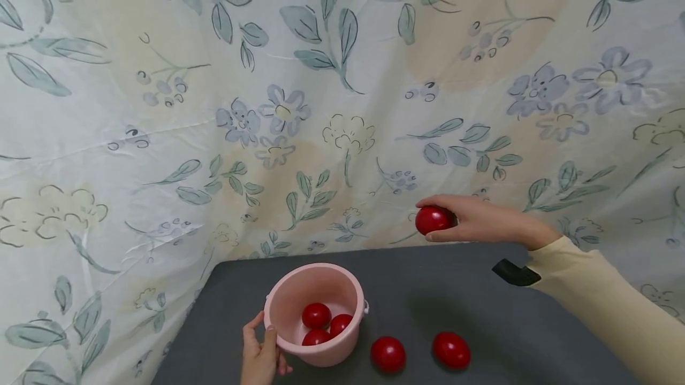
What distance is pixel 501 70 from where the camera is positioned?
1.493 ft

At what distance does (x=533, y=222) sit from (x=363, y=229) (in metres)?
0.45

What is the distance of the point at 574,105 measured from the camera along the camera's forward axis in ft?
1.62

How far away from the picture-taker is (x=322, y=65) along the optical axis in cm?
44.5

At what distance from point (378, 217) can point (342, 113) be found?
33.7 cm

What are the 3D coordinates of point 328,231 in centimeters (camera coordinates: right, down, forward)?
(-3.5, 12.4, 72.5)

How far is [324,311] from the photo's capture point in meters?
0.59

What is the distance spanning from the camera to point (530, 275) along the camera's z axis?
0.33 metres

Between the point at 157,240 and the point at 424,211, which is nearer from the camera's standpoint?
the point at 424,211

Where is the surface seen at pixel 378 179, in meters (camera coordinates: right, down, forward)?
(0.091, -0.035, 0.613)

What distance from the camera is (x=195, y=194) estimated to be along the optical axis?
54.1cm

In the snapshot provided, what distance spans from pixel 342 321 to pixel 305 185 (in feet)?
1.16

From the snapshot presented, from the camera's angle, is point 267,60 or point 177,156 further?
point 177,156

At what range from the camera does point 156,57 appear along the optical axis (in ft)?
1.33

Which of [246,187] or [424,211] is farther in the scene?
[246,187]

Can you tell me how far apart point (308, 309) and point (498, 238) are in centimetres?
45.0

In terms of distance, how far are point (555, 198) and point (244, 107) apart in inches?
28.83

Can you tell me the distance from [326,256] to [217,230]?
331 mm

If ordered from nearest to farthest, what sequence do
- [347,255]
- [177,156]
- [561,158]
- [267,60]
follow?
1. [267,60]
2. [177,156]
3. [561,158]
4. [347,255]

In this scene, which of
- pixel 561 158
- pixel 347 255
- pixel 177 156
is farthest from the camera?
pixel 347 255

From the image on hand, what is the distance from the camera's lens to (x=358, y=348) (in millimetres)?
554

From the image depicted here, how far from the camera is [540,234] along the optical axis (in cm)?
30.7

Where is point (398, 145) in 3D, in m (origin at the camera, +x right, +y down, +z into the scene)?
(0.130, -0.117, 0.559)
